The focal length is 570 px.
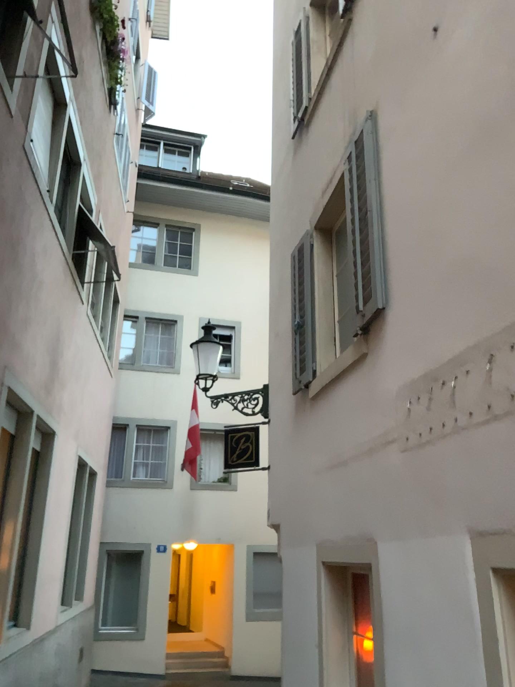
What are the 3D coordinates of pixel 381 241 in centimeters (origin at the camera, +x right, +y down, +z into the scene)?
(81, -62, 374)

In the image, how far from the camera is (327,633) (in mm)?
4414

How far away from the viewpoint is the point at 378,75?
4.12 metres

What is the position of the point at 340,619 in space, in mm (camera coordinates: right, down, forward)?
(652, 2194, 4445)

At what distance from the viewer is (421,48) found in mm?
3463

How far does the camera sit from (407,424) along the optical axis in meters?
3.19

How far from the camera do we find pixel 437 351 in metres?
2.96

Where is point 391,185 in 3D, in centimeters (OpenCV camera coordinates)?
(87, -97, 370)

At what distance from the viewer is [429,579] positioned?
9.20ft

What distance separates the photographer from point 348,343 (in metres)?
4.30

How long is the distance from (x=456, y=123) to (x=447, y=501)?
189cm

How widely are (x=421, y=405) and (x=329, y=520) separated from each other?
1.67 meters

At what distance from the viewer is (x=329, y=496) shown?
14.5 ft

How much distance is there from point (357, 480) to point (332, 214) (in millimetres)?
2292

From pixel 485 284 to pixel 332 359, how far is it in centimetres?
234

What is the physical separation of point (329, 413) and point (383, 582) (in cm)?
156

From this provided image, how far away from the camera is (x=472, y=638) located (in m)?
2.46
